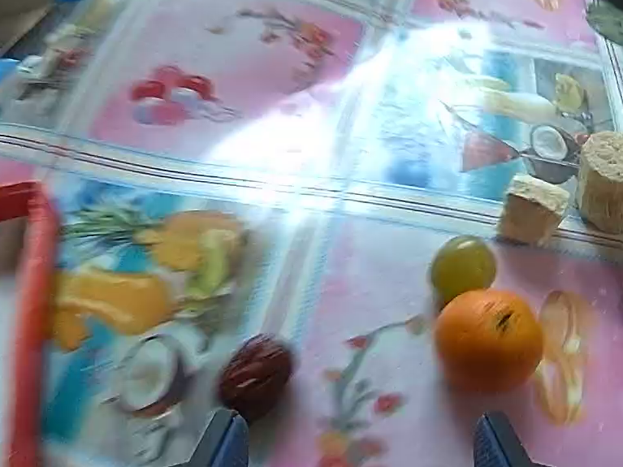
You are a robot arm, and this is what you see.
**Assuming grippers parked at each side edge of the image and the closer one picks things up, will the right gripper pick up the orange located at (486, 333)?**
yes

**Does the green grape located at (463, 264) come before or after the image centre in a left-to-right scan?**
after

